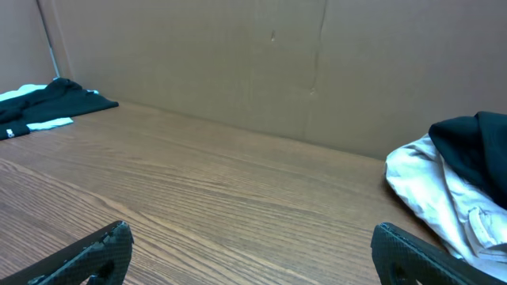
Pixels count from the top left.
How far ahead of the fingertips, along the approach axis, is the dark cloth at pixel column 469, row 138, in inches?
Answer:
10.4 inches
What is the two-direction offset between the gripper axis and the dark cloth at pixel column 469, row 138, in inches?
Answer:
right 12.2 inches / down 3.0 inches
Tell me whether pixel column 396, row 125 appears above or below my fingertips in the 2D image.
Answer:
above
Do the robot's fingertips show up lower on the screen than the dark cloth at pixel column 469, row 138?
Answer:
yes
